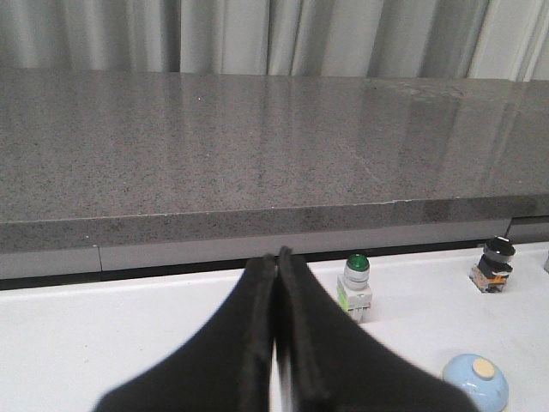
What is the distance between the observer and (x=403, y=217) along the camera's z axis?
0.564 meters

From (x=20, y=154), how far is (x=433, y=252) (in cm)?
60.1

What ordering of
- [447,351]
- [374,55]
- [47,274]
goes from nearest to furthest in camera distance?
[447,351], [47,274], [374,55]

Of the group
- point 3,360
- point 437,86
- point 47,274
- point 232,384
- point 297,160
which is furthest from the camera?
point 437,86

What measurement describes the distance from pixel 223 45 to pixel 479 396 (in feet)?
2.958

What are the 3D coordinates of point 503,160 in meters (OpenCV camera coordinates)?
(0.364, -0.041, 0.677)

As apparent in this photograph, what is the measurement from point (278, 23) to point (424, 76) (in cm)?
47.7

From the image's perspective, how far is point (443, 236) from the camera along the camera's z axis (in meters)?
0.619

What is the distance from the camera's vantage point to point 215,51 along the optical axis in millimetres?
1053

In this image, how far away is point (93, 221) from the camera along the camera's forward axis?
1.547 feet

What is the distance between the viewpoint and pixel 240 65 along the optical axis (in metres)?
1.059

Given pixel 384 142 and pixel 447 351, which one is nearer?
pixel 447 351

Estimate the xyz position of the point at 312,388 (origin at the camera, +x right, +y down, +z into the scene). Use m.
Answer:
(0.005, 0.029, 0.061)

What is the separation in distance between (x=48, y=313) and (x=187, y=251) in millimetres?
165

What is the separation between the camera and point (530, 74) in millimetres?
1227

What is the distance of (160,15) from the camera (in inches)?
37.75

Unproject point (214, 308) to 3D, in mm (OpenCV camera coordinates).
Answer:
(-71, 143, 497)

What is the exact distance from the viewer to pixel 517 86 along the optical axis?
43.55 inches

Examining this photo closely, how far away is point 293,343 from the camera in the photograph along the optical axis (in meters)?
0.080

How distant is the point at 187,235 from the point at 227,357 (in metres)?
0.450

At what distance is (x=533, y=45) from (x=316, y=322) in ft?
4.535

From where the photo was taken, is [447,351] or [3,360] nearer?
[3,360]

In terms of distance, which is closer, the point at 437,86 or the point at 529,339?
the point at 529,339
